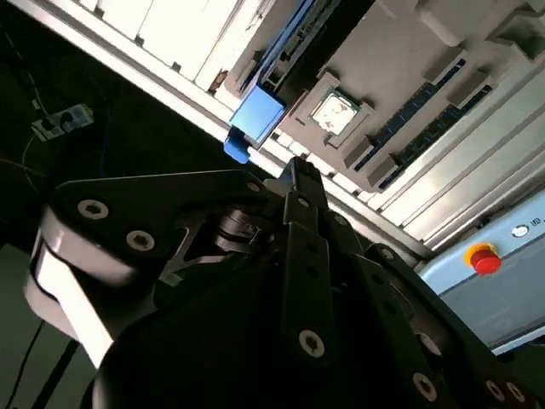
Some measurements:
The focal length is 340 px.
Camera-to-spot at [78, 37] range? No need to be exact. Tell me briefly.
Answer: Close to 31 cm.
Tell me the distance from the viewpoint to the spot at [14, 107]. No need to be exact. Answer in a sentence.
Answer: That's 119 cm.
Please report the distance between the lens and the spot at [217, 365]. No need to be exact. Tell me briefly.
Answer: Close to 6 cm.
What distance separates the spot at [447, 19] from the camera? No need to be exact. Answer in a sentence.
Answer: The camera is 17 cm from the spot at [447, 19].
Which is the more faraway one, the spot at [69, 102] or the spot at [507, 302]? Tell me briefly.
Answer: Looks like the spot at [69, 102].
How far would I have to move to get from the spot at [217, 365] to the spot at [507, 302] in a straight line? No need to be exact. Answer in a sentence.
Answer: I'd say 52 cm.
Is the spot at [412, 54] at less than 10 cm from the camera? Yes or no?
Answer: No.
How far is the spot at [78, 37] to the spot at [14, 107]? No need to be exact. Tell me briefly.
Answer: Around 117 cm, point to point.
